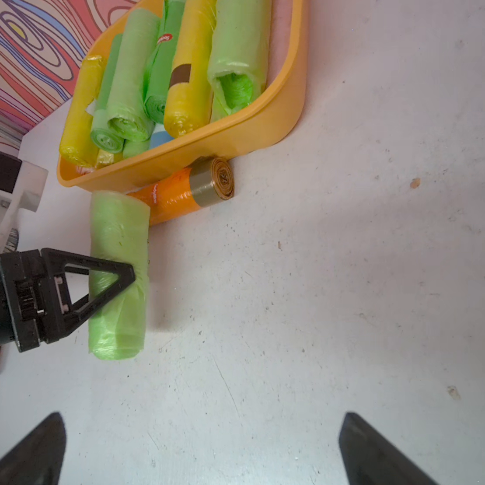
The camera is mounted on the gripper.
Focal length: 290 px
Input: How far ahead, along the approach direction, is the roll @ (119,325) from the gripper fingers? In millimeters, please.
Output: 156 mm.
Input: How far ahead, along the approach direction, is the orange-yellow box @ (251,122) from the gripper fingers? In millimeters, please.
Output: 220 mm.
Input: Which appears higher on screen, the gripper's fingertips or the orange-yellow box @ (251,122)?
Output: The orange-yellow box @ (251,122).
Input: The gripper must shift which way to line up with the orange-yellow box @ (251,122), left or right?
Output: Right.
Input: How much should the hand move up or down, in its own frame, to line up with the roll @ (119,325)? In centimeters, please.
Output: Down 8.2 cm.
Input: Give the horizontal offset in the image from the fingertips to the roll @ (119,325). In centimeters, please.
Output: Left 7.8 cm.
